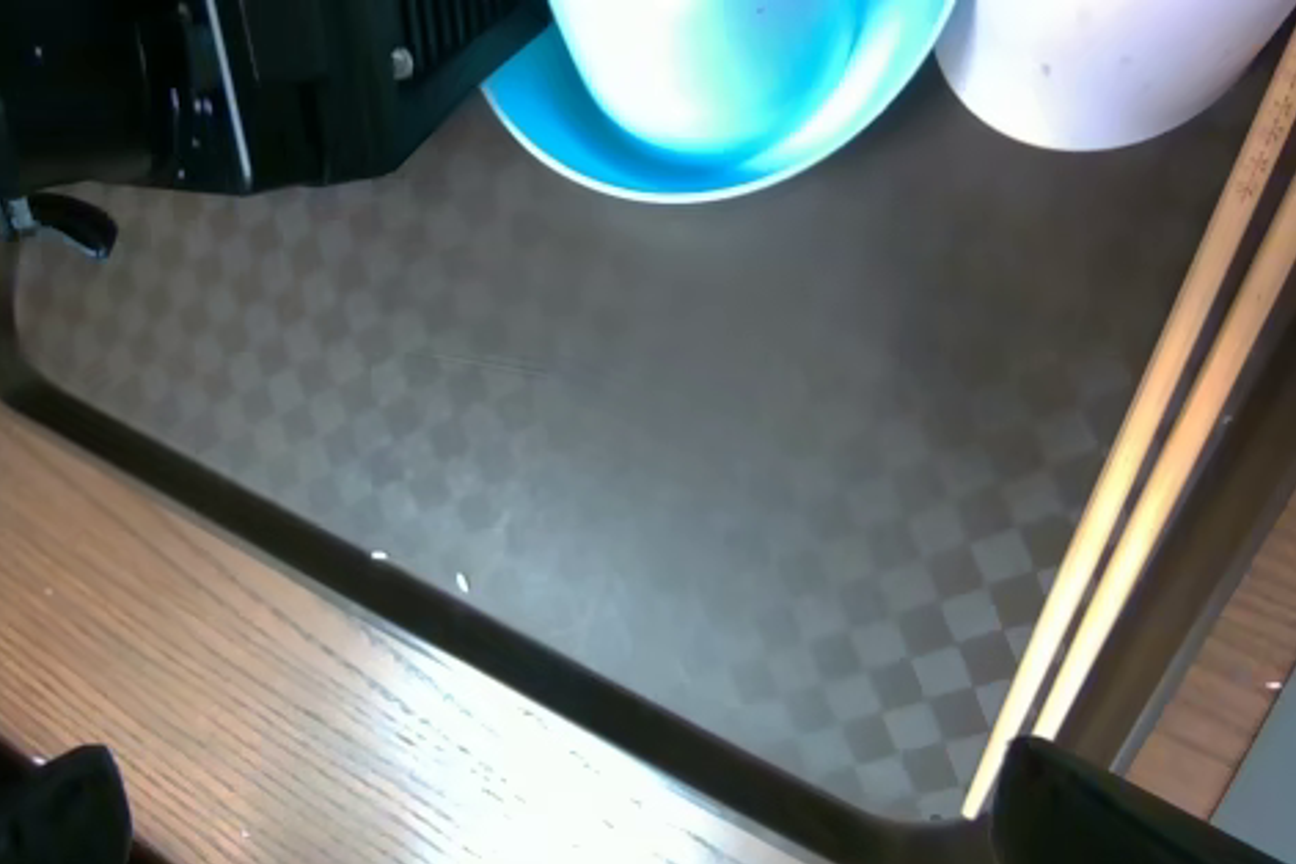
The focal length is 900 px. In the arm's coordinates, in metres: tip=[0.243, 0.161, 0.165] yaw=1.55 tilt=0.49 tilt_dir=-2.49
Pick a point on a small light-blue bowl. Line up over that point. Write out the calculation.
Small light-blue bowl: at (537, 94)
Going straight down, the gripper lands at: (731, 585)
Gap right in the picture: about -0.047 m
Gap up in the picture: about 0.131 m
Picture right, in the arm's axes = (cos(yaw), sin(yaw)) = (cos(1.55), sin(1.55)) = (0.021, 1.000)
Picture up, in the arm's axes = (-sin(yaw), cos(yaw)) = (-1.000, 0.021)
Move = gap right * picture right + gap up * picture up = -0.047 * (0.021, 1.000) + 0.131 * (-1.000, 0.021) = (-0.132, -0.044) m
Target = tip + move = (0.243, 0.161) + (-0.132, -0.044) = (0.111, 0.117) m
Distance to move = sqrt((-0.132)^2 + (-0.044)^2) = 0.139 m
Lined up to begin with (within 0.02 m)? 0.139 >= 0.02, so no
